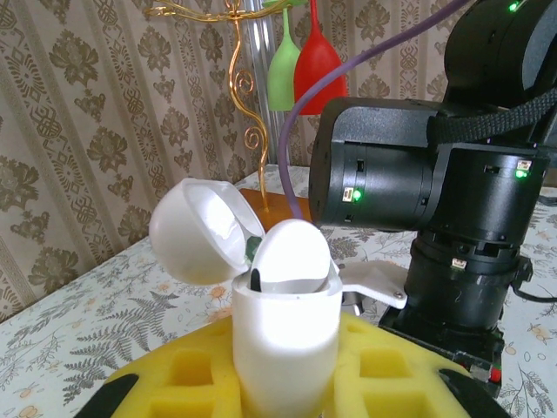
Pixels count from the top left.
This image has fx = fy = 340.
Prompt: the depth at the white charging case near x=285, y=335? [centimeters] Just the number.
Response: 5.7

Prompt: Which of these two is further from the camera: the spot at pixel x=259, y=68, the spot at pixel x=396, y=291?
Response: spot at pixel x=259, y=68

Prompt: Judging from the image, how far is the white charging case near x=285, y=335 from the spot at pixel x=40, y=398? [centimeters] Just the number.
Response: 38.6

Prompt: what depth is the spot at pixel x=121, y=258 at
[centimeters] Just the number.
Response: 54.1

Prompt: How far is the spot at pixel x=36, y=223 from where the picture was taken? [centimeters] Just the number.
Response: 46.7

